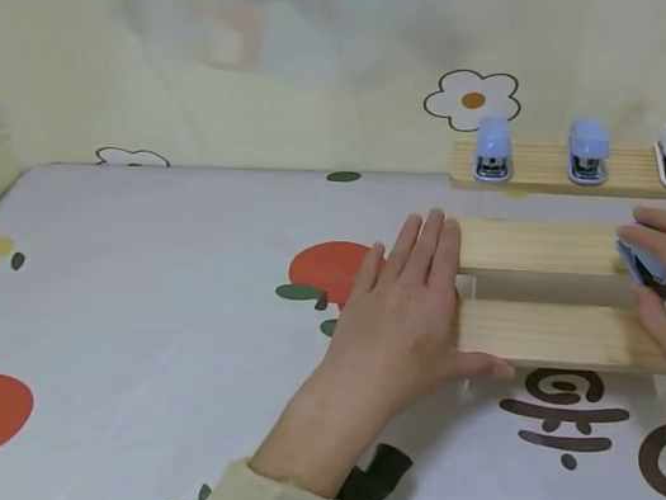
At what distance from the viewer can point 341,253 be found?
2.020ft

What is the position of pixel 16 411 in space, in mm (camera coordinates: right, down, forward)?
(-228, 131, 541)

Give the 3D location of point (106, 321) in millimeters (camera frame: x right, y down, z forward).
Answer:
(-184, 65, 587)

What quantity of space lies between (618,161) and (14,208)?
23.05 inches

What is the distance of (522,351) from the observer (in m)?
0.442

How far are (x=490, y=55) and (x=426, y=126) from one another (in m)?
0.111

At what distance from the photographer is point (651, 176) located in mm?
429

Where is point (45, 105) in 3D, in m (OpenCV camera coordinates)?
(-0.269, -0.156, 0.662)

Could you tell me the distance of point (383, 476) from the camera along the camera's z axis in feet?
1.323

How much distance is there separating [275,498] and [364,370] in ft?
0.272

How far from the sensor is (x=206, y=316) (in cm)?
57.6

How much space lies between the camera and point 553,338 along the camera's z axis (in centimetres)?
44.9

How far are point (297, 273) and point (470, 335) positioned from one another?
0.656 feet

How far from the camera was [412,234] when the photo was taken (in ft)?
1.557

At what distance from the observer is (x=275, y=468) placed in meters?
0.353

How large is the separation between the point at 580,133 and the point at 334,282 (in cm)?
27.1

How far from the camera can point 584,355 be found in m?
0.432
